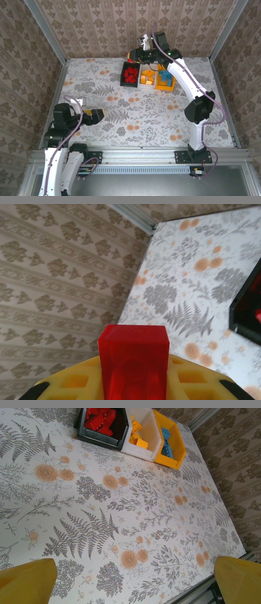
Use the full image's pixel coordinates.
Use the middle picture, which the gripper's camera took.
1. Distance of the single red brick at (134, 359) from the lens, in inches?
2.8 in
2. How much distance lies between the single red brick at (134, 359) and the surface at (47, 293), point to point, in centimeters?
60.9 cm
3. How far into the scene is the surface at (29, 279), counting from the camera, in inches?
21.6 in
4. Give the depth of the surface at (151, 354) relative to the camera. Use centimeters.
7.0 cm
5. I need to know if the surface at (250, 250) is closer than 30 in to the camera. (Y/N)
Y
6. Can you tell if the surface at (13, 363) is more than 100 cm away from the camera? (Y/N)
N
